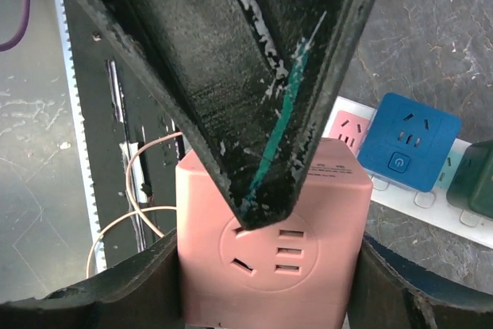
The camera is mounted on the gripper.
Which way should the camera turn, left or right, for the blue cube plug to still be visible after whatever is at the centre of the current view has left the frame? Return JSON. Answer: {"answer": "right"}
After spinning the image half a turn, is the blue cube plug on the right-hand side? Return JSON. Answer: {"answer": "no"}
